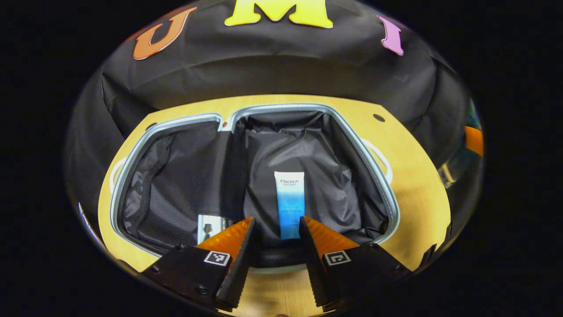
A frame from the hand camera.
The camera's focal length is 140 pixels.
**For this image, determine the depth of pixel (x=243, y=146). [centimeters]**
I'd say 23.8 centimeters.

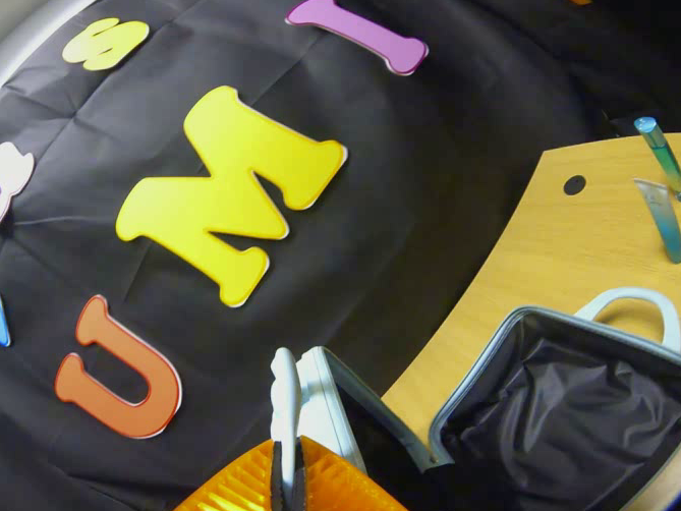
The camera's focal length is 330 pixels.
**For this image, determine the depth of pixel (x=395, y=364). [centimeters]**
I'd say 54.1 centimeters.

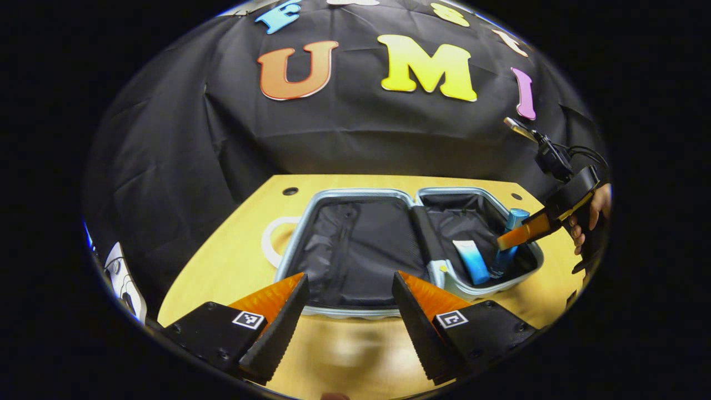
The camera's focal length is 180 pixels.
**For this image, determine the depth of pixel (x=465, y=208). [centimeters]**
I'd say 37.9 centimeters.

